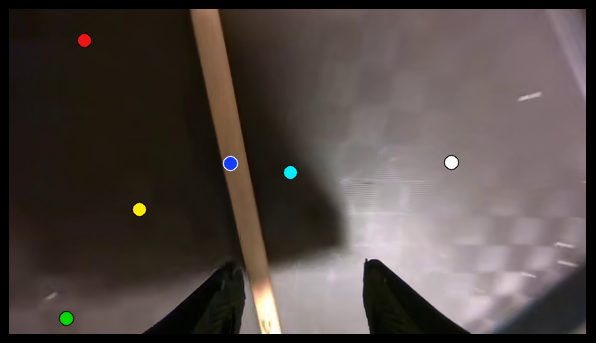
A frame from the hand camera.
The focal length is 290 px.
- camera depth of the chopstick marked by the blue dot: 3.8 inches
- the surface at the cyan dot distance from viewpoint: 3.9 inches
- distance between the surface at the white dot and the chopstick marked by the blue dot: 3.1 inches
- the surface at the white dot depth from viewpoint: 4.3 inches
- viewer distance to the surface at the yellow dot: 3.8 inches
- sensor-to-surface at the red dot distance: 3.2 inches
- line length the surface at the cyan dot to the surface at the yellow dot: 2.0 inches
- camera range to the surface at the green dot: 4.0 inches
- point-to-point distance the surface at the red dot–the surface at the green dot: 3.7 inches
